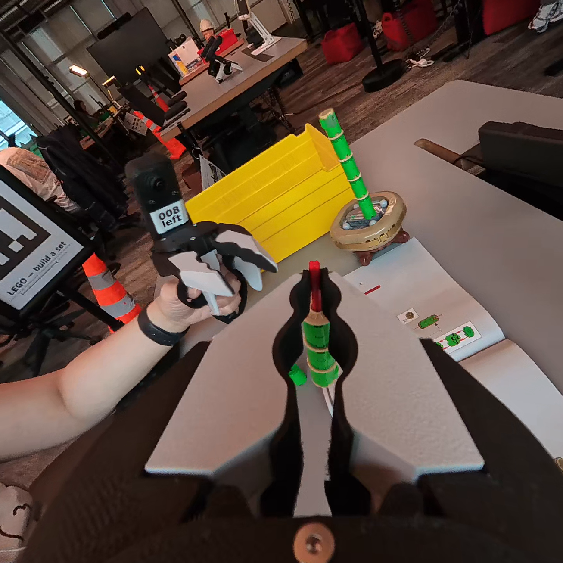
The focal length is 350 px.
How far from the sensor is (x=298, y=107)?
12.720ft

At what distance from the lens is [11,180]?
0.826 metres

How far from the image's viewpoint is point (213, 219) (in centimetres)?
71.9

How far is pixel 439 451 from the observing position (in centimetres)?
6.2

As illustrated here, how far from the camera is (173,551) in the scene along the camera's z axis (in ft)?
0.162

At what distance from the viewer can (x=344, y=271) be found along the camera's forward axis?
47.7 cm

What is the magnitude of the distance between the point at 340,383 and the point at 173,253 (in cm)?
32.3

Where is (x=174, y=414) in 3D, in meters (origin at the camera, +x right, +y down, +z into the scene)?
(-0.022, 0.029, 0.076)

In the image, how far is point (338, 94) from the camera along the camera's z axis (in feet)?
11.449

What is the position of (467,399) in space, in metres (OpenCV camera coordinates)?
(0.042, 0.026, 0.072)

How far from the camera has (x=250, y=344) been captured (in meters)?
0.095

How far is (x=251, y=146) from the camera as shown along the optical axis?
2.009 metres

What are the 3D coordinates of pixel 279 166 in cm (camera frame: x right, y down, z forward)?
(0.4, -21.8, 68.4)
